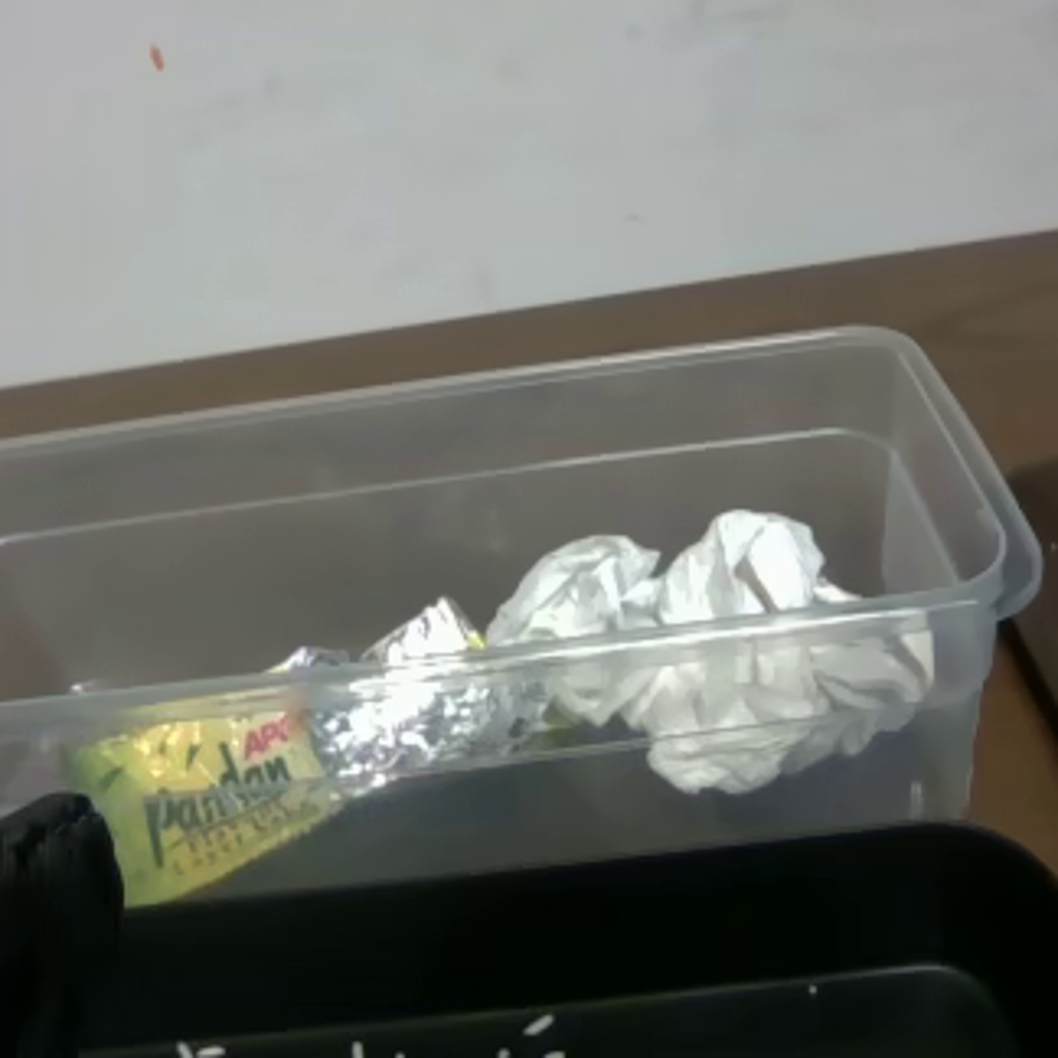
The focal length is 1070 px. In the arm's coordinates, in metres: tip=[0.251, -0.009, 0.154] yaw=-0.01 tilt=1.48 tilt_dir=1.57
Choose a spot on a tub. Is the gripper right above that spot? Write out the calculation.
Tub: at (373, 550)
Spot straight below the gripper: below the image
Error right in the image: about -0.092 m
Error up in the image: about 0.222 m
Image right, in the arm's axes = (cos(yaw), sin(yaw)) = (cos(-0.01), sin(-0.01)) = (1.000, -0.010)
Image up, in the arm's axes = (-sin(yaw), cos(yaw)) = (0.010, 1.000)
Move = error right * image right + error up * image up = -0.092 * (1.000, -0.010) + 0.222 * (0.010, 1.000) = (-0.090, 0.223) m
New position = tip + move = (0.251, -0.009) + (-0.090, 0.223) = (0.161, 0.214) m
Length of the move = sqrt((-0.090)^2 + 0.223^2) = 0.240 m
Lined up (within 0.02 m)? 0.240 >= 0.02, so no
